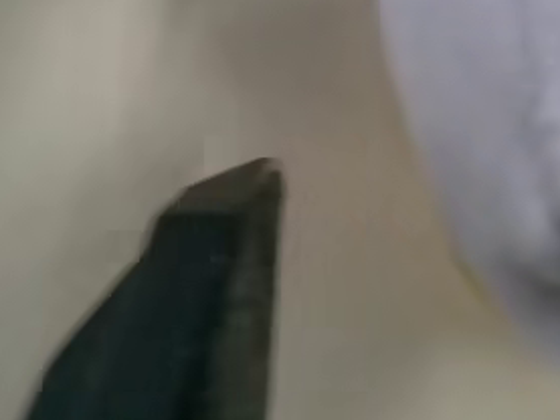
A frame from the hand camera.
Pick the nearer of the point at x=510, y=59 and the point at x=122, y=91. The point at x=510, y=59 is nearer.
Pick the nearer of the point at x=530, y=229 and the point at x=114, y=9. The point at x=530, y=229 is nearer.
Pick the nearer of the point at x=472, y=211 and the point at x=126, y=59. The point at x=472, y=211 is nearer.
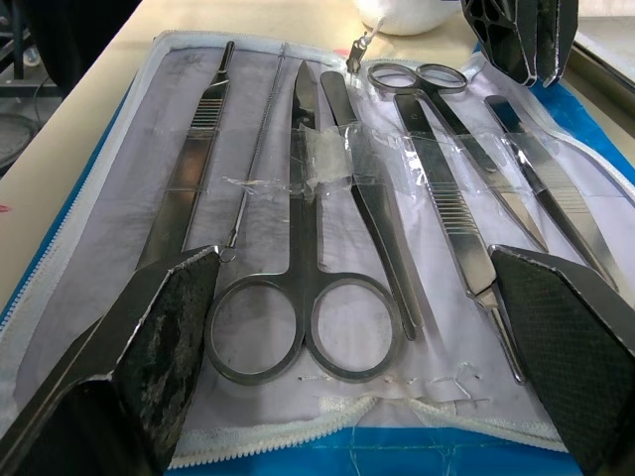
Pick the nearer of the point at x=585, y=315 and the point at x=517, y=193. The point at x=585, y=315 is nearer.
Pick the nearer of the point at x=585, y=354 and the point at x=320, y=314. The point at x=585, y=354 is nearer.
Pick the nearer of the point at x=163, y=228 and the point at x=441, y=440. The point at x=441, y=440 is nearer.
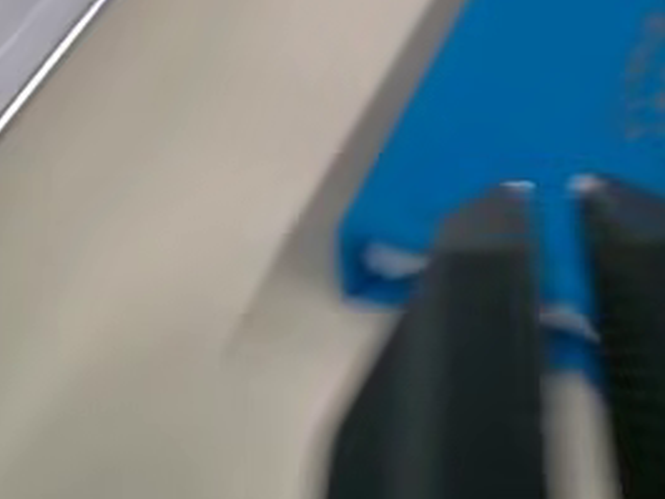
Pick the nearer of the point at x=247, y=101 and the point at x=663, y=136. The point at x=663, y=136 is nearer.
